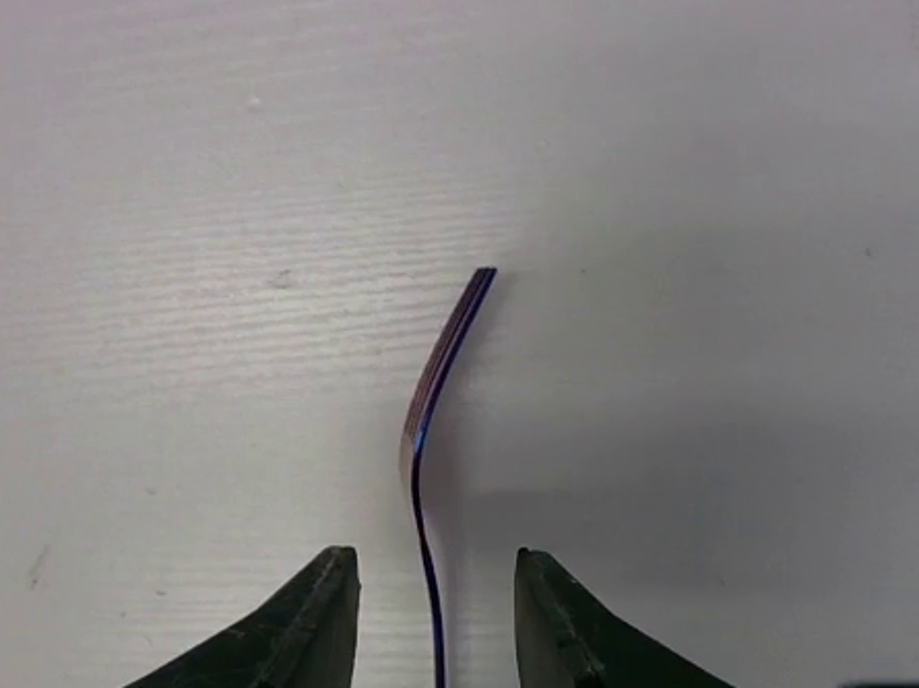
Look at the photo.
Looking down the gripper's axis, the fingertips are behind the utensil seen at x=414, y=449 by 4 centimetres.
